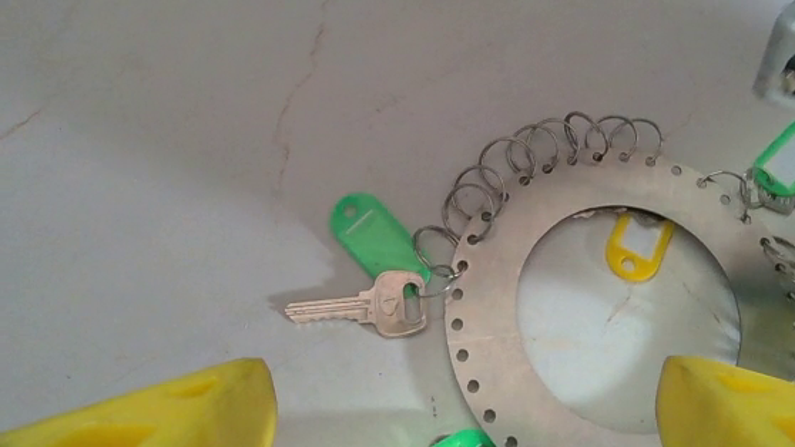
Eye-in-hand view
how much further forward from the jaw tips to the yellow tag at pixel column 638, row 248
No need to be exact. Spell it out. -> Thirteen centimetres
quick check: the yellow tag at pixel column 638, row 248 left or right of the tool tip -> Right
